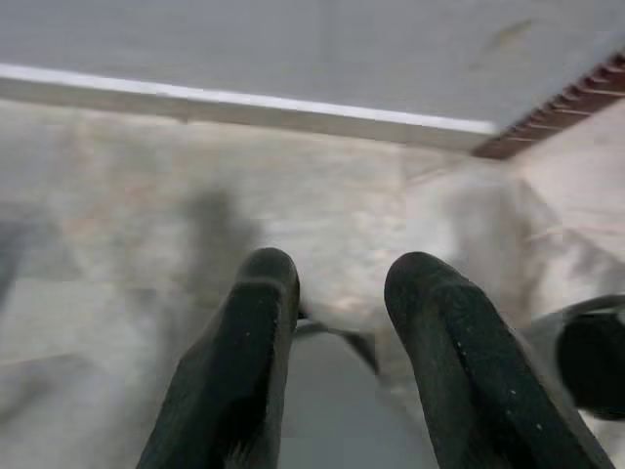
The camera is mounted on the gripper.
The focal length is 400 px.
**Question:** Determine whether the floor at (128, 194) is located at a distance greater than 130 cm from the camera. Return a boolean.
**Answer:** False

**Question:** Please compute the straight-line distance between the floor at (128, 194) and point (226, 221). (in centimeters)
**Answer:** 16.3 cm

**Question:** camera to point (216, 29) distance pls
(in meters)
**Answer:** 0.432 m

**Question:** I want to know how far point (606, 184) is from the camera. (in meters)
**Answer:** 0.718 m

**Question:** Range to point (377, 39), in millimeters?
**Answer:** 421 mm

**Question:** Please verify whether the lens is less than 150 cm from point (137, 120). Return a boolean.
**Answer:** True

